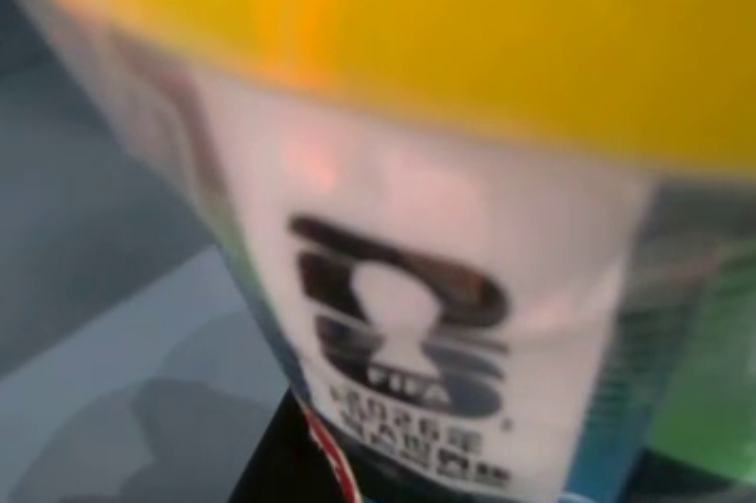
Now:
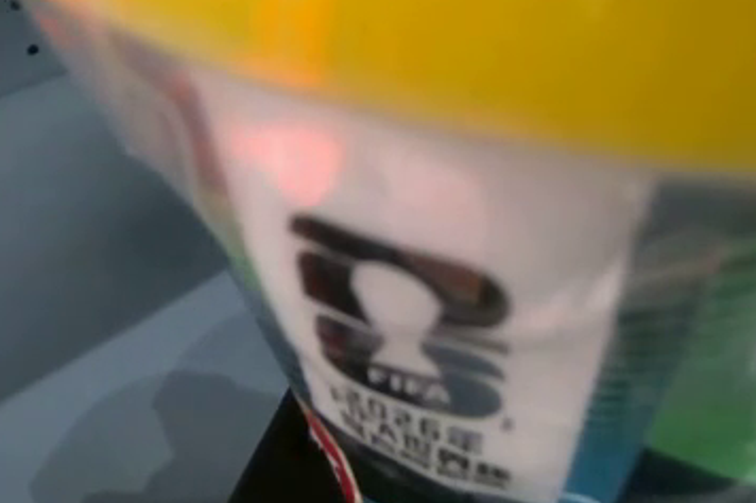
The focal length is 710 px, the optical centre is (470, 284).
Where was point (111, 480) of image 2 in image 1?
[89, 486]
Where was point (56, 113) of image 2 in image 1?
[21, 108]
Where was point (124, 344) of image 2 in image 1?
[99, 347]
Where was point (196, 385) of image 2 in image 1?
[174, 387]
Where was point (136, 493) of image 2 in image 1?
[116, 498]
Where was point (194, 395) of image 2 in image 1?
[172, 398]
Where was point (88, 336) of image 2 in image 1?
[61, 339]
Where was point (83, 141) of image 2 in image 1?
[51, 137]
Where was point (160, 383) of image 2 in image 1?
[137, 386]
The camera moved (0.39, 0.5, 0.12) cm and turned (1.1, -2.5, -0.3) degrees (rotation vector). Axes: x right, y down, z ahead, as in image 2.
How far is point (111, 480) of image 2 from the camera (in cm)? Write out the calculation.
In image 1: (89, 486)
Lens distortion: small
Without the rotation = (89, 486) rotated by (-1.1, 2.5, 0.3) degrees = (125, 494)
Shift in x = 125 - 111 = 14 px
Pixels from centre = 125 - 470 = -345 px
Depth = (focal length * move right - pixels from centre * move ahead) / shift = (710 * 0.39 - (-345) * 0.12) / 14 = (276.9 - (-41.4)) / 14 = 318.3 / 14 = 22.7 cm
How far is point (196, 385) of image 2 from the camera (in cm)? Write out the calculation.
In image 1: (174, 387)
Lens distortion: small
Without the rotation = (174, 387) rotated by (-1.1, 2.5, 0.3) degrees = (208, 398)
Shift in y = 398 - 385 = 13 px
Pixels from centre = 398 - 284 = 114 px
Depth = (focal length * move down - pixels from centre * move ahead) / shift = (710 * 0.5 - 114 * 0.12) / 13 = (355 - 13.68) / 13 = 341.32 / 13 = 26.3 cm
